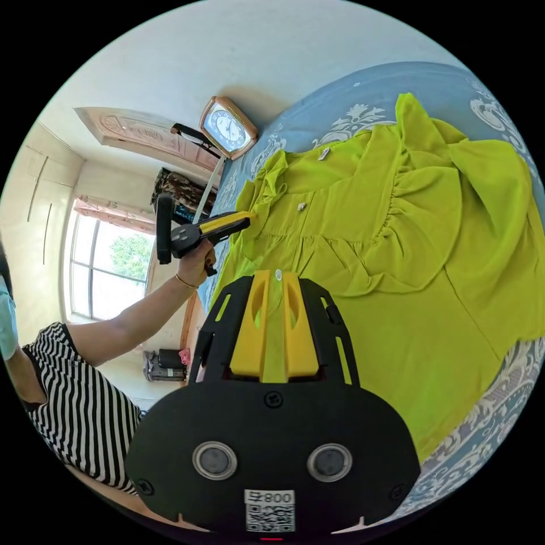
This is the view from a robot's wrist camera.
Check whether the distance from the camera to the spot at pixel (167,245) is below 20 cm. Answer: No.
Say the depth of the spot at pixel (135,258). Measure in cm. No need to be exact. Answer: 223 cm.
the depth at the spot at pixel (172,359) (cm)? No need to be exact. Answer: 269 cm.
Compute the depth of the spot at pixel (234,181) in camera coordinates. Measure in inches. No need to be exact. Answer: 27 in.
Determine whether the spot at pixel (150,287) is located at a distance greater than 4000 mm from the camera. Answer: No.
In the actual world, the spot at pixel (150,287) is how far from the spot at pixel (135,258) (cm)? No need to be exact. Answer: 60 cm.
